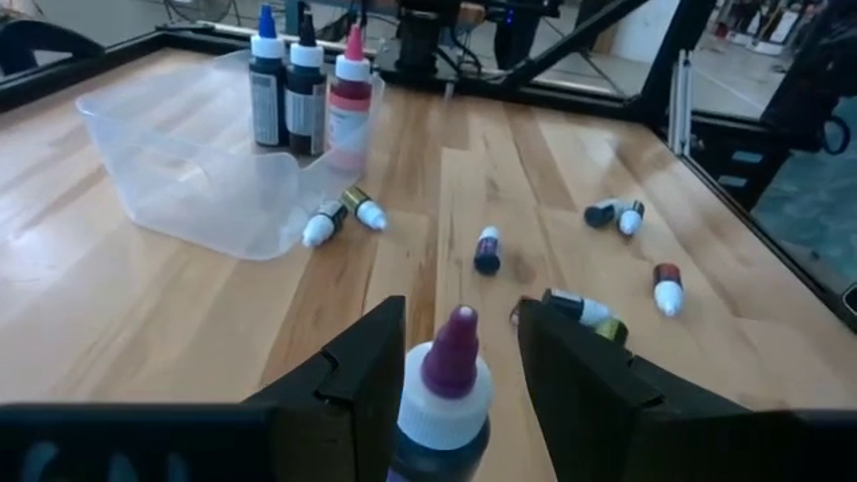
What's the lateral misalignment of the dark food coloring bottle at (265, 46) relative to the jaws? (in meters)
left: 0.159 meters
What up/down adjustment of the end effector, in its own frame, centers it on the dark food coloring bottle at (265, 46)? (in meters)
up: 0.091 meters
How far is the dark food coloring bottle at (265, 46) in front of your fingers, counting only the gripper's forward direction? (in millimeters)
approx. 324 millimeters
